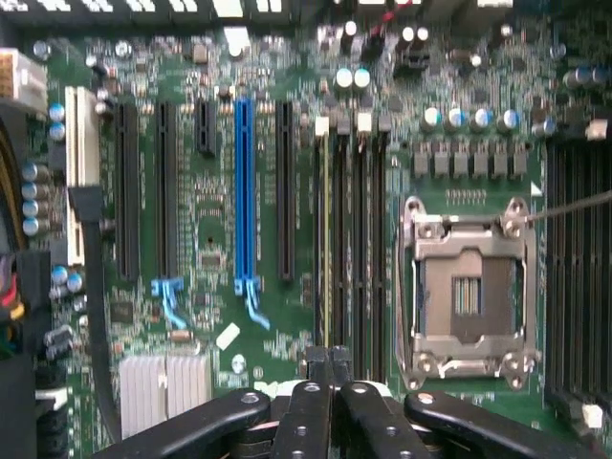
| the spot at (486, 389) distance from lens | 20.2 centimeters |
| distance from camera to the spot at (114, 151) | 19.5 centimeters |
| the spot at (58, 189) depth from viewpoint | 19.6 centimeters |
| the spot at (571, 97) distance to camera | 20.0 centimeters |
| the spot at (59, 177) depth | 19.6 centimeters |
